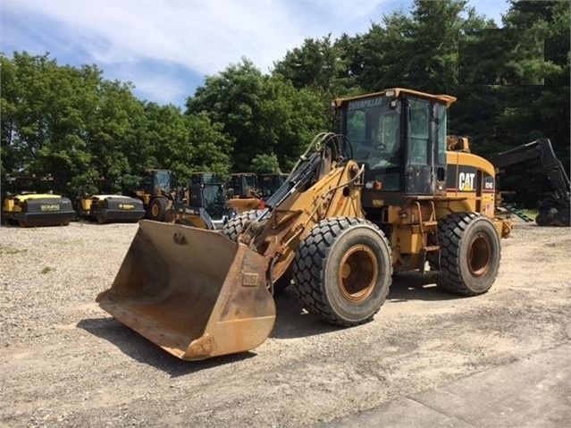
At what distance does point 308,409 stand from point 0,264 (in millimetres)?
7683

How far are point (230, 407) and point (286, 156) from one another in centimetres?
2794

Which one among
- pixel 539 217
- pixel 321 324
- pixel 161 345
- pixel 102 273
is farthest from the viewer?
pixel 539 217

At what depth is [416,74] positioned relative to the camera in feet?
106

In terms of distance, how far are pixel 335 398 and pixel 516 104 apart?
2683cm

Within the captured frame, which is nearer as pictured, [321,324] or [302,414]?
[302,414]

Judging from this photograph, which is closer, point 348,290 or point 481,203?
point 348,290

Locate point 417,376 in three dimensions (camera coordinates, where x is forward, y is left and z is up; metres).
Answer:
(4.21, -1.02, -1.25)

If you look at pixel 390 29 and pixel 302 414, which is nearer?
pixel 302 414

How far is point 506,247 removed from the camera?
11.8 meters

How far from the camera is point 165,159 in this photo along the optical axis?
2592cm

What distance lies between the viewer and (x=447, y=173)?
719 centimetres

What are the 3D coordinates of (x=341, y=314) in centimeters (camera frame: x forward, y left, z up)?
(527, -54, -96)

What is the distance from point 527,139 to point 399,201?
22.4 m

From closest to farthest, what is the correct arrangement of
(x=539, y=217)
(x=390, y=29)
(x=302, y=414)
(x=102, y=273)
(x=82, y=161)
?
(x=302, y=414), (x=102, y=273), (x=539, y=217), (x=82, y=161), (x=390, y=29)

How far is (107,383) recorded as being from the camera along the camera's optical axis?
4031mm

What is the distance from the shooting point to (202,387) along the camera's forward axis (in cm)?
399

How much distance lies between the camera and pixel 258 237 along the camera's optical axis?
541cm

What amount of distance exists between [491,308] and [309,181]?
2565 mm

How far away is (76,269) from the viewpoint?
8.98 m

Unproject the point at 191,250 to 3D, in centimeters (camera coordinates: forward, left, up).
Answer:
(530, 91, -35)

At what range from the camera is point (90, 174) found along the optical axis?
875 inches

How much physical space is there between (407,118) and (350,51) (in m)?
39.2
